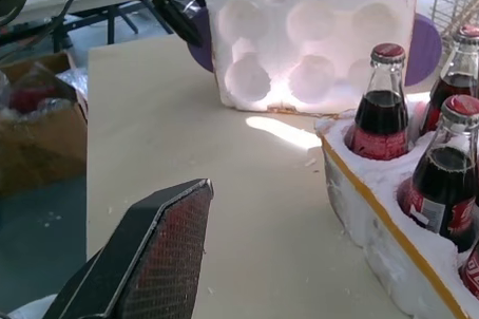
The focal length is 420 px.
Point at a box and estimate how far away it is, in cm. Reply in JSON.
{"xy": [307, 42], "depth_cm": 52.2}
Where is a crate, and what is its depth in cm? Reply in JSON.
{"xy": [427, 285], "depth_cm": 28.4}
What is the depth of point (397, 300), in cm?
35.0
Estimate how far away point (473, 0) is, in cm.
61.3
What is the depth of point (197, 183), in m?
0.095
